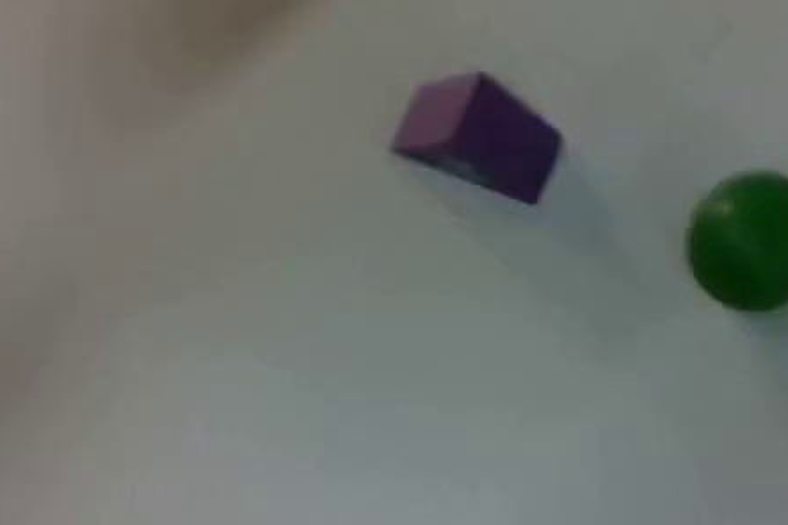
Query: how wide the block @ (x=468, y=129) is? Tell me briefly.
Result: The block @ (x=468, y=129) measures 3.4 cm across.
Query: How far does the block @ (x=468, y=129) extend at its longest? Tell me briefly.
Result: At full length, the block @ (x=468, y=129) measures close to 5.7 cm.
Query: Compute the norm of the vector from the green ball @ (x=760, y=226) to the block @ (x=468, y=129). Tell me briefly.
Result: The direct distance between the green ball @ (x=760, y=226) and the block @ (x=468, y=129) works out to 10.0 cm.
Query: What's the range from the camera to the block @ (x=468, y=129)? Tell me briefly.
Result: From the viewpoint of this photo, the block @ (x=468, y=129) is 36.1 cm away.
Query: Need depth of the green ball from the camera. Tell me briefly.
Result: From where the picture was taken, the green ball is about 33.9 cm away.
